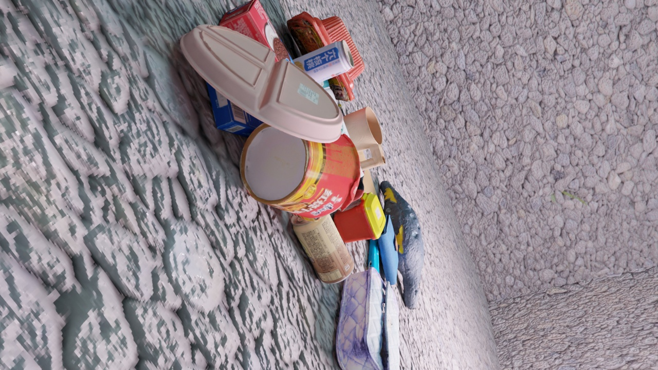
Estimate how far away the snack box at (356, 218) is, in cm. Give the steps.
Edges: (337, 229), (382, 208)
Actual span ≈ 9.4 cm
Span in pixels = √((382 − 337)² + (229 − 208)²) = 50 px
Focal length ≈ 470 px
Depth = focal length × actual span ÷ span in pixels = 470 × 9.4 ÷ 50 = 88.4 cm
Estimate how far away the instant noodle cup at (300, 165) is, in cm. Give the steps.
Edges: (240, 171), (360, 171)
Actual span ≈ 16.0 cm
Span in pixels = 360 − 240 = 120 px
Depth = focal length × actual span ÷ span in pixels = 470 × 16.0 ÷ 120 = 62.7 cm
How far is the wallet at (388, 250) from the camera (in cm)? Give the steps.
Edges: (386, 216), (396, 282)
Actual span ≈ 15.4 cm
Span in pixels = √((396 − 386)² + (282 − 216)²) = 67 px
Depth = focal length × actual span ÷ span in pixels = 470 × 15.4 ÷ 67 = 108.0 cm
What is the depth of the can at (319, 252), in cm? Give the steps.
Edges: (294, 215), (330, 283)
Actual span ≈ 11.7 cm
Span in pixels = √((330 − 294)² + (283 − 215)²) = 77 px
Depth = focal length × actual span ÷ span in pixels = 470 × 11.7 ÷ 77 = 71.4 cm
